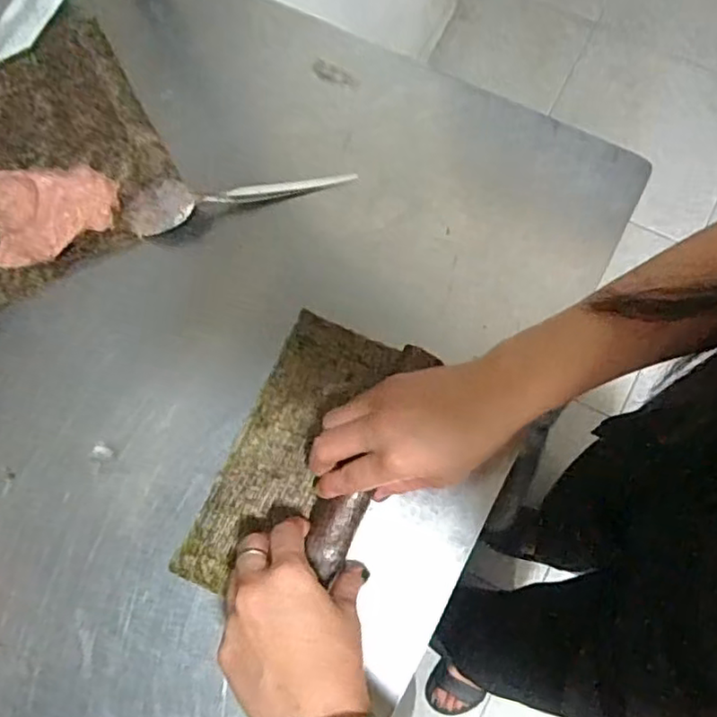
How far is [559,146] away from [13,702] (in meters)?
0.549

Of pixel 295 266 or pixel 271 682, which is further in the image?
pixel 295 266

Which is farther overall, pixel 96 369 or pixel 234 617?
pixel 96 369

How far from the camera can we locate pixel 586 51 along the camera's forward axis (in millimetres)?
1455

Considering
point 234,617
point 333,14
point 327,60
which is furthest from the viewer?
point 333,14

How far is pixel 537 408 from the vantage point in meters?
0.357

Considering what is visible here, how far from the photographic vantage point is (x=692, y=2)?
59.36 inches

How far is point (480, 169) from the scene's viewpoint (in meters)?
0.508

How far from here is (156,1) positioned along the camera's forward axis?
575 millimetres

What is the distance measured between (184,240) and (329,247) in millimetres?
106

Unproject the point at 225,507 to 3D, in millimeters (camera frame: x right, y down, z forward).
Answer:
(-90, 104, 445)

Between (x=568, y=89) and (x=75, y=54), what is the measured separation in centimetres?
113.3

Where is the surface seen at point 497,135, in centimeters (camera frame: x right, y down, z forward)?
(10.8, -16.6, 51.2)

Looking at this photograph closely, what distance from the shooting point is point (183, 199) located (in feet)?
1.652

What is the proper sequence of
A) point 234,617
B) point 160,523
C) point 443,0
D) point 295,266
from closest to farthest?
point 234,617
point 160,523
point 295,266
point 443,0

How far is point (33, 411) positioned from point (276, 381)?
173mm

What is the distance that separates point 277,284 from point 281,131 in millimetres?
121

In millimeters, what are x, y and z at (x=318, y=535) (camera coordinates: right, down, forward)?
(-26, 115, 411)

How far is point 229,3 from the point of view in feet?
1.862

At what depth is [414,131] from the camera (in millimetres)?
520

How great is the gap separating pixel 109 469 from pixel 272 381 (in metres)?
0.128

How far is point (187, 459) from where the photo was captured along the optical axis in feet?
1.516

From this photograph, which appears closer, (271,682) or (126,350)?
(271,682)
